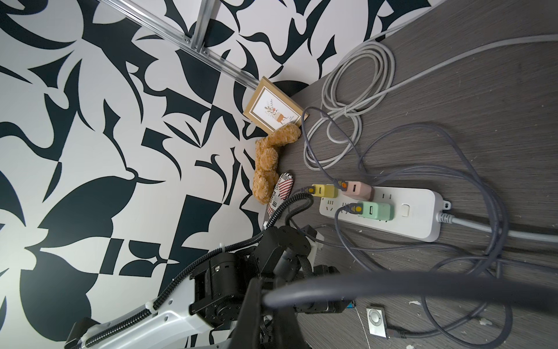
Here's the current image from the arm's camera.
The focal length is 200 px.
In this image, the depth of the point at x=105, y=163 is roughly 57.0 cm.
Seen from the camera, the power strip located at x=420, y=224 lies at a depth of 30.0 cm.
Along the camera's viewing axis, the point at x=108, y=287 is 56.4 cm out.
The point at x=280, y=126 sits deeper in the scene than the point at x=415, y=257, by 39.9 cm.
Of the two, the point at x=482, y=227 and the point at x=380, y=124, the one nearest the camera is the point at x=482, y=227.
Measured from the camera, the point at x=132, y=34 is 61.3 cm away.
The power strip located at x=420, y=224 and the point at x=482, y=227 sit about 6.6 cm from each other.
